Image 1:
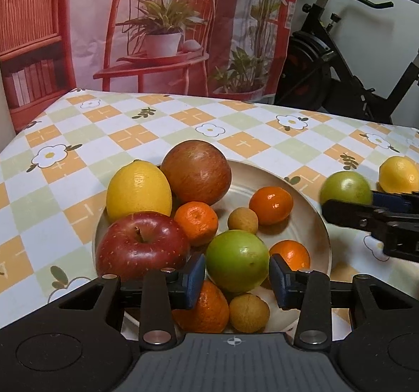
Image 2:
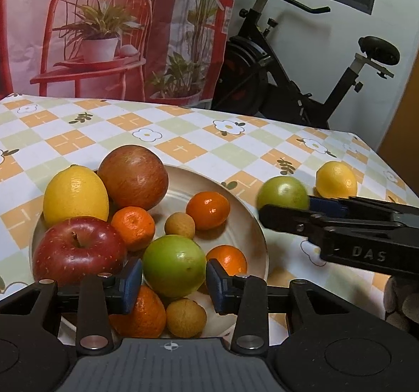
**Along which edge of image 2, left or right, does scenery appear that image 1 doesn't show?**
right

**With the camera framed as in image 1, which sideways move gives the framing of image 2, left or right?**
right

